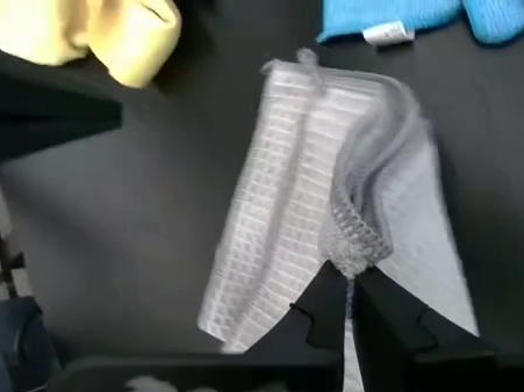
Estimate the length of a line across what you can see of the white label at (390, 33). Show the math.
Real size ≈ 2.3 cm
Endpoints: (365, 38), (409, 30)
Size in the image = √((409 − 365)² + (38 − 30)²) = 45 px
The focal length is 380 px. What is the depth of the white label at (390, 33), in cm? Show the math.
Distance = focal length × real size / size in the image = 380 × 2.3 / 45 = 19.4 cm
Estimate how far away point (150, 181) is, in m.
0.287
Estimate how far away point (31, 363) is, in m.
0.322
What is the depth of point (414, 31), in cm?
20.2
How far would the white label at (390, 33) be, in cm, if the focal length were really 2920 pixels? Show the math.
Distance = focal length × real size / size in the image = 2920 × 2.3 / 45 = 149.2 cm
